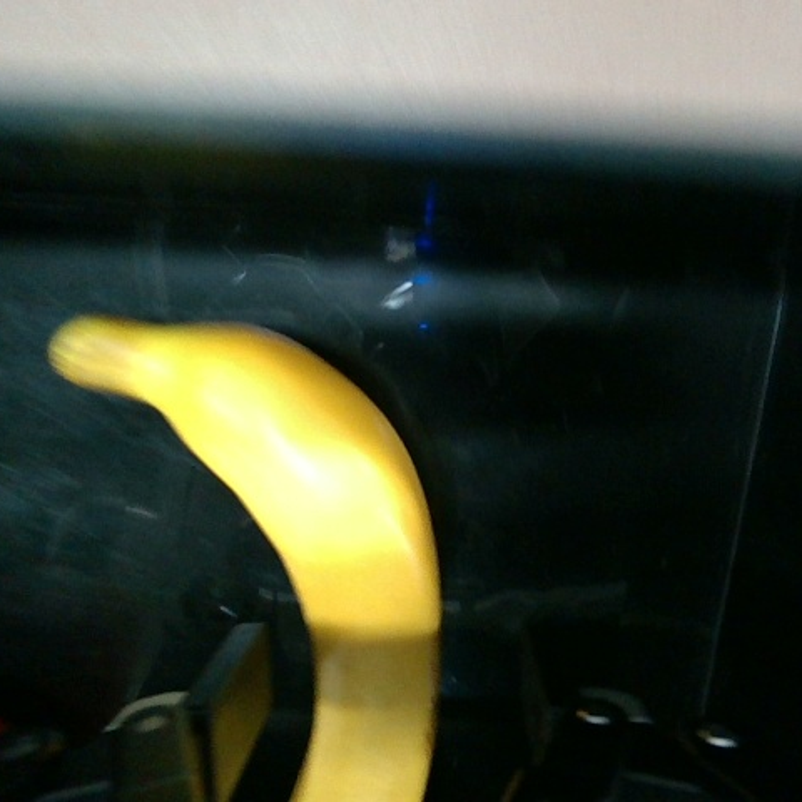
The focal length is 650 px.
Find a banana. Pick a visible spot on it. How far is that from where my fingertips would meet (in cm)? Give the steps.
Where the fingertips would meet: pixel (395, 653), depth ≈ 16.4 cm
Banana: pixel (309, 455), depth ≈ 15.0 cm
Forward = object depth - fingertip depth = 15.0 - 16.4 = -1.4 cm
Right of the fingertips ≈ -1.9 cm
Down from the fingertips ≈ -5.1 cm
Total distance = √(forward² + right² + down²) = √((-1.4)² + (-1.9)² + (-5.1)²) = 5.6 cm
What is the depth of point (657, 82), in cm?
15.5
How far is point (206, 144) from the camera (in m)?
0.159
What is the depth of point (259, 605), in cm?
19.1
